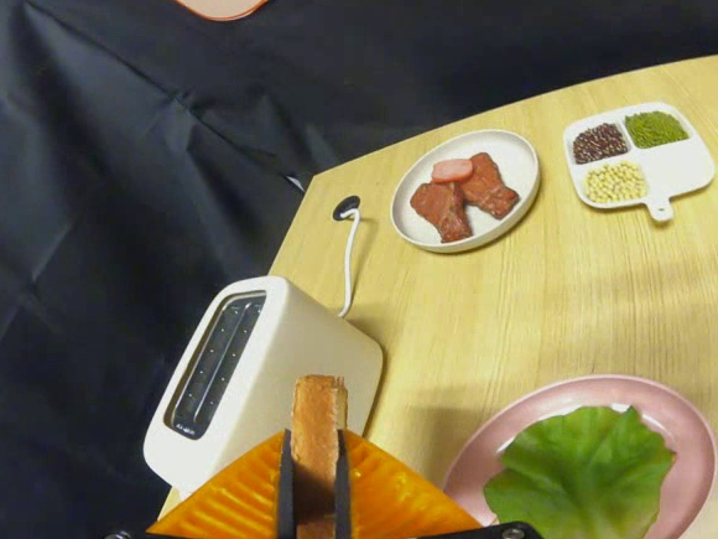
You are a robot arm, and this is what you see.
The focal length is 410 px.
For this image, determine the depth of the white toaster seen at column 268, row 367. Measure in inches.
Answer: 11.3
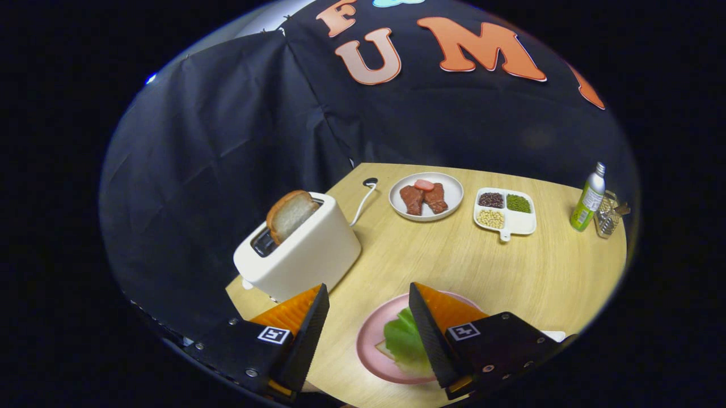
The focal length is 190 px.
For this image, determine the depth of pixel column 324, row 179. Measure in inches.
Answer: 41.6
